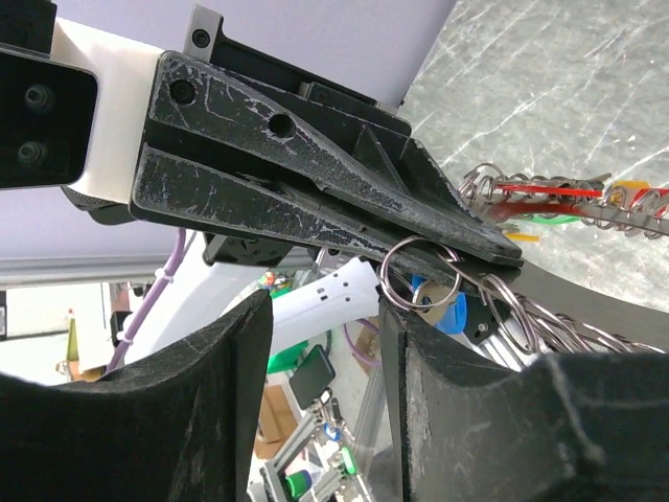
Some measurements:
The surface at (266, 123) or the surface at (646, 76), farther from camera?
surface at (646, 76)
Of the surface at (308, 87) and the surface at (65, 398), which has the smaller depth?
surface at (65, 398)
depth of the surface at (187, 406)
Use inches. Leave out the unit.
2.8
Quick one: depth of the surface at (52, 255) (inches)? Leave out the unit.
24.3
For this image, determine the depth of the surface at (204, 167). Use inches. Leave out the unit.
5.4
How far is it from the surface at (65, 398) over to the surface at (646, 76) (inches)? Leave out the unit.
20.2
